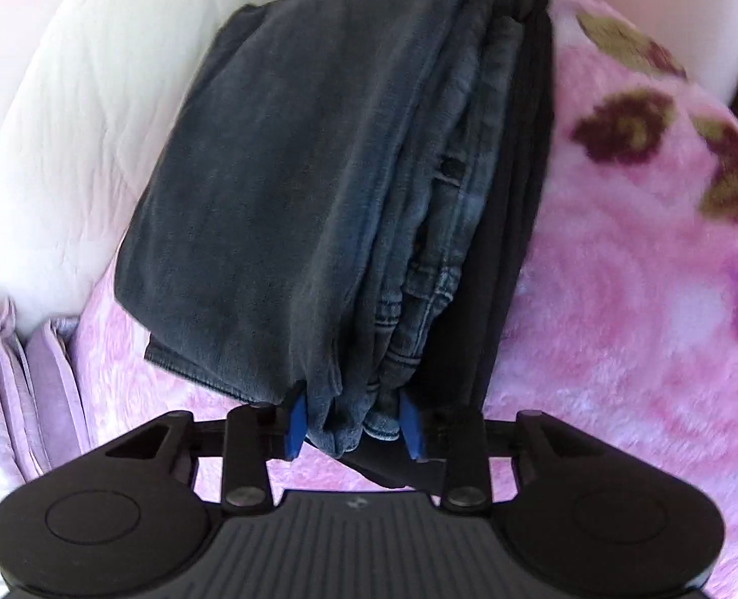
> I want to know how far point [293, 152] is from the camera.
about 17.6 centimeters
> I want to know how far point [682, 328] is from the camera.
about 11.2 centimeters
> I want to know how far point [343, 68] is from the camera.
about 16.9 centimeters
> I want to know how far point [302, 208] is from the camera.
about 16.7 centimeters
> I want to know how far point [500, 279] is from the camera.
about 14.8 centimeters
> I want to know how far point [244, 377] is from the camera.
about 17.1 centimeters
